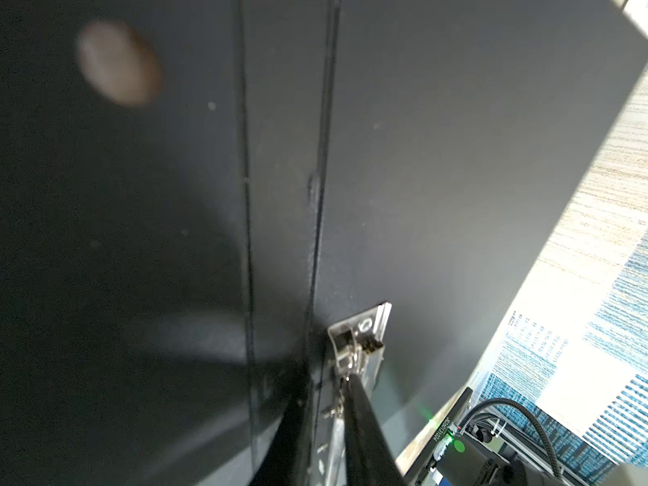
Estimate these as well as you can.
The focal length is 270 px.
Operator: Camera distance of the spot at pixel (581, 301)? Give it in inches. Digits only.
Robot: 18.9
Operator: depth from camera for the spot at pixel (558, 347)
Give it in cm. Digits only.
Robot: 53.4
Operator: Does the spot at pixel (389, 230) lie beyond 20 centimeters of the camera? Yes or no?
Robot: no
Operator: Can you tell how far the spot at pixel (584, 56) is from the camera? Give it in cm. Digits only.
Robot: 9.1
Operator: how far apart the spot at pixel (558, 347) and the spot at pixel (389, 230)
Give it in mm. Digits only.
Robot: 672
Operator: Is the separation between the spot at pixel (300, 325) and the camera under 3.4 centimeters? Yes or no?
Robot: no
